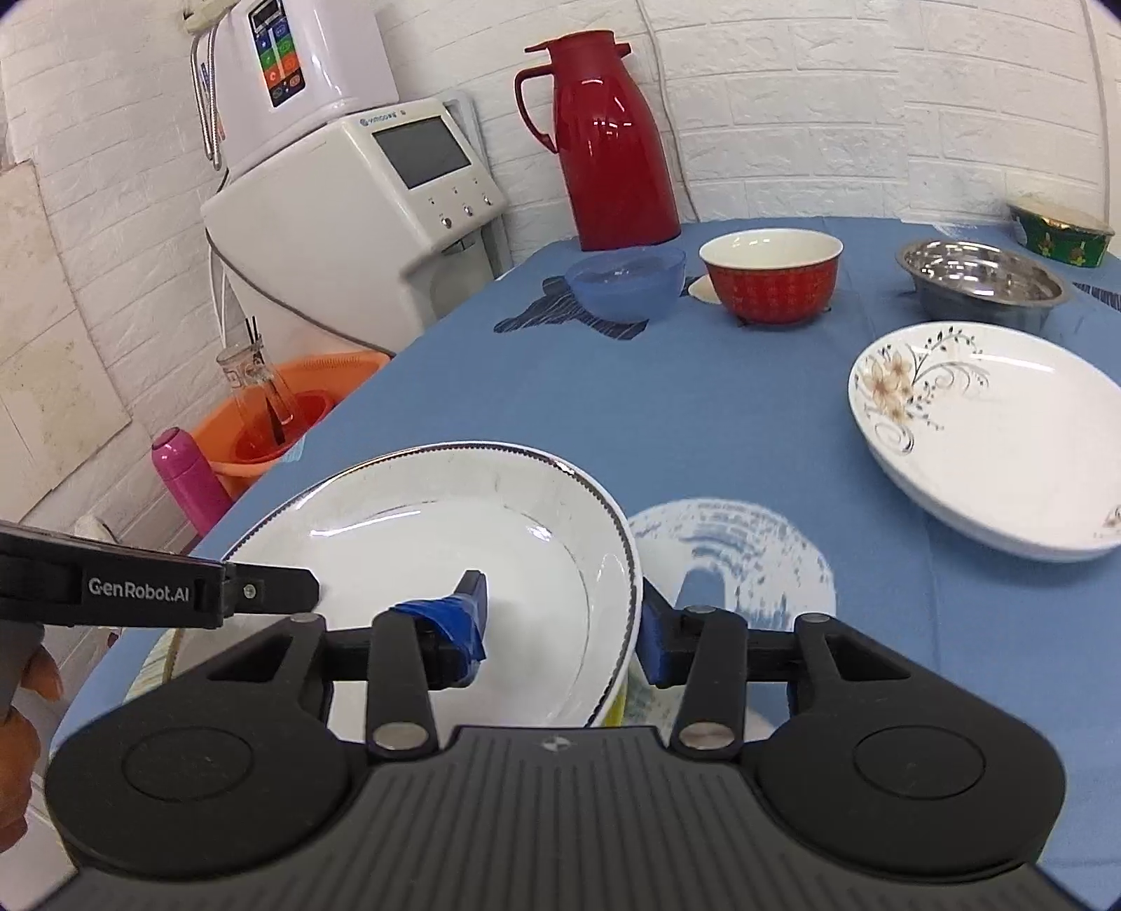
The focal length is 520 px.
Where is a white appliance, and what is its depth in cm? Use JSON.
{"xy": [356, 229], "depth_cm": 59.6}
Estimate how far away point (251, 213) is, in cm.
62.9
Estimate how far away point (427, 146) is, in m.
0.609
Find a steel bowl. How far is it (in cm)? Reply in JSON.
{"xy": [963, 279], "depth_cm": 29.7}
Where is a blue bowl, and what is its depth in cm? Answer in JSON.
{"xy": [636, 282], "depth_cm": 36.6}
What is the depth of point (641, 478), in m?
0.251
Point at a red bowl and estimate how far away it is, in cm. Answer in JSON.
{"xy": [768, 273], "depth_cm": 30.0}
